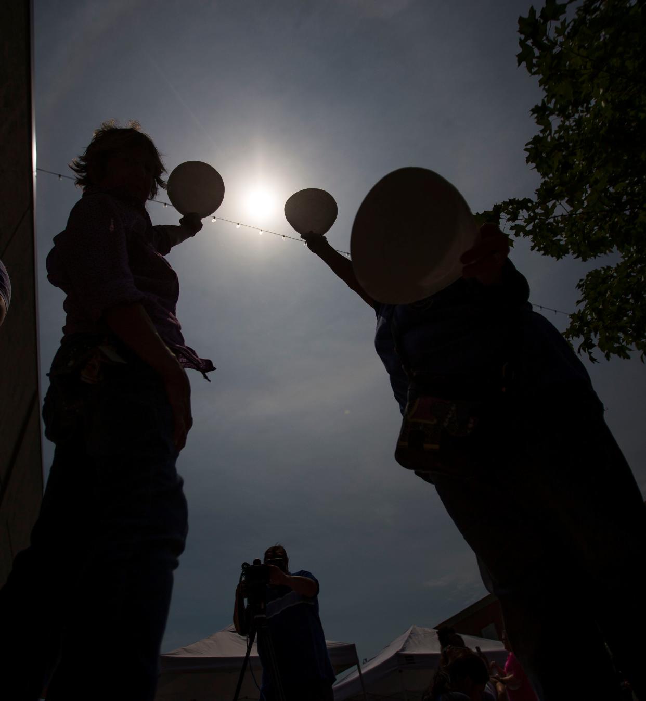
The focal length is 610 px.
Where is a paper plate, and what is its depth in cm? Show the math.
Pixel: (411, 236)
Edge pixels: (379, 301), (438, 176)
Size in pixels = sqrt((438 - 379)^2 + (301 - 176)^2) = 138 px
Actual size: about 22.5 cm
Distance = focal length * actual size / size in pixels = 610 * 22.5 / 138 = 99.5 cm
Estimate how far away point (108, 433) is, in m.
0.825
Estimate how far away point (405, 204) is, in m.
0.997
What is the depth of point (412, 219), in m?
1.002
